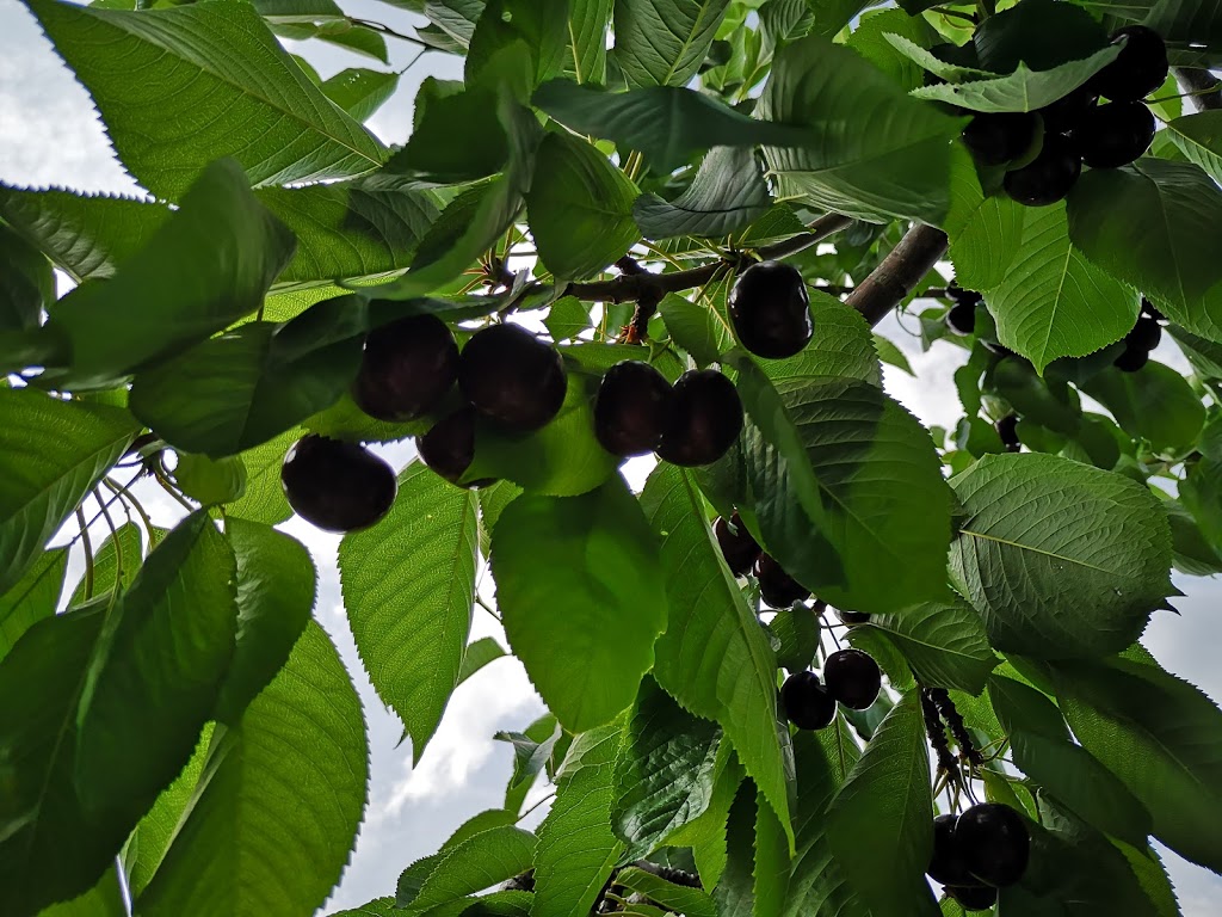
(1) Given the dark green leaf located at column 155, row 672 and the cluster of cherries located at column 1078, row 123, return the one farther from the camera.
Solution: The cluster of cherries
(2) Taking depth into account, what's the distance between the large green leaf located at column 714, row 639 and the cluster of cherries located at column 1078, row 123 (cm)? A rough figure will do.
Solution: Around 18 cm
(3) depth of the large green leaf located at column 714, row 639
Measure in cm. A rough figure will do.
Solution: Around 35 cm
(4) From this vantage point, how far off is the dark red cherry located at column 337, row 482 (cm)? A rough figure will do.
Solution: Around 33 cm
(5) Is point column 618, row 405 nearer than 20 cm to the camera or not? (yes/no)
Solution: No
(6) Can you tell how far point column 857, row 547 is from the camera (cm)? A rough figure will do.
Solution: Around 32 cm
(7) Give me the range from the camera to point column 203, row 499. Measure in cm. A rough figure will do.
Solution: Around 32 cm
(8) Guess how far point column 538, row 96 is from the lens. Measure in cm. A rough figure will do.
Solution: Around 28 cm
